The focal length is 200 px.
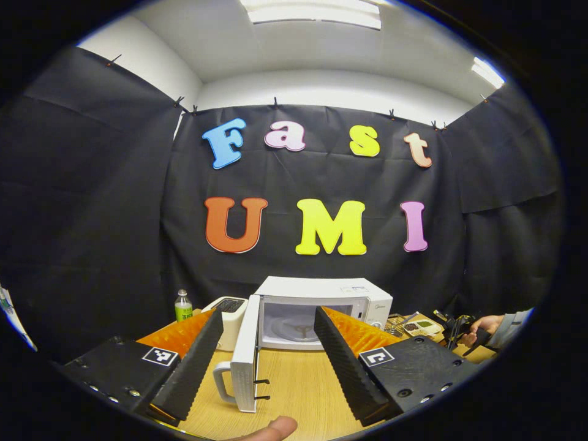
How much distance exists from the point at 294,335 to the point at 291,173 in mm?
858

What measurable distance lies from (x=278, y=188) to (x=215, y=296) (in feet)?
2.327

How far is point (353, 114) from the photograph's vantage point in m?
1.102

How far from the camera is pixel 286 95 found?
3.737 ft

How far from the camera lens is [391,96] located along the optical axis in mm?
1185

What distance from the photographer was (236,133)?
1.047m

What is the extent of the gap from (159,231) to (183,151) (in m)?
0.557

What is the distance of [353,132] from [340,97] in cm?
42.0

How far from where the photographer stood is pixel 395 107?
3.816 feet

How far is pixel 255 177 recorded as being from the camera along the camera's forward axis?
100.5 centimetres

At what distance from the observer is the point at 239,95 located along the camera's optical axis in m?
1.300

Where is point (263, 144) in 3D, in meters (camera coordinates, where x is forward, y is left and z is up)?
(1.044, 0.169, 0.502)

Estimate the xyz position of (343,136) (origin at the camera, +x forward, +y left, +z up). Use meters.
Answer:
(1.064, -0.310, 0.576)

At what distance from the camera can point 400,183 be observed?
990 mm

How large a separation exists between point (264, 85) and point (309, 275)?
1.774 m

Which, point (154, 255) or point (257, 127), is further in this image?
point (257, 127)

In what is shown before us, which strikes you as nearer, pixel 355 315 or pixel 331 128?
pixel 355 315

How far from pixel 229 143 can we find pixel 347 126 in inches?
29.22

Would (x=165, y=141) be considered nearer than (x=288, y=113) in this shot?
Yes

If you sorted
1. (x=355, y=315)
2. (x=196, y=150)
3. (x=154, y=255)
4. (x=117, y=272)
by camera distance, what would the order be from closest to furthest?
(x=355, y=315), (x=117, y=272), (x=154, y=255), (x=196, y=150)

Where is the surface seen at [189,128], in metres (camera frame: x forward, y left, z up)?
(1.019, 0.664, 0.692)

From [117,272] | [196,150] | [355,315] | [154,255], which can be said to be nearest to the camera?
[355,315]

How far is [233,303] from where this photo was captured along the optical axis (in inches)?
24.24
